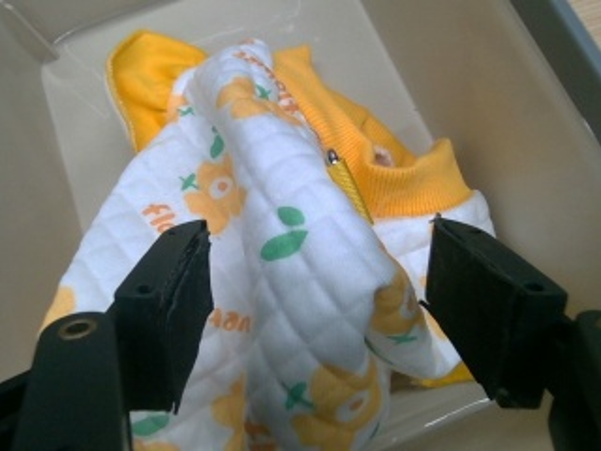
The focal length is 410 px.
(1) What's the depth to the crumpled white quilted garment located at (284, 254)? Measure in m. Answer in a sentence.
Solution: The camera is 0.094 m from the crumpled white quilted garment located at (284, 254).
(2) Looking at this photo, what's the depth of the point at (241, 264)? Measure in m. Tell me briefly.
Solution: Depth: 0.133 m.
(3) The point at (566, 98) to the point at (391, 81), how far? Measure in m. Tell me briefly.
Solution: 0.098 m or so.
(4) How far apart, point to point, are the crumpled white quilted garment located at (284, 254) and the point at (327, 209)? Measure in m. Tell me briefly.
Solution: Roughly 0.014 m.
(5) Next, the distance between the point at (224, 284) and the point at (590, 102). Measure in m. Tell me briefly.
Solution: About 0.120 m apart.
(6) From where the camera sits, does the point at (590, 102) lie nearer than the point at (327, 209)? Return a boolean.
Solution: false
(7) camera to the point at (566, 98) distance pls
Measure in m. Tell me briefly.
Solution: Roughly 0.124 m.
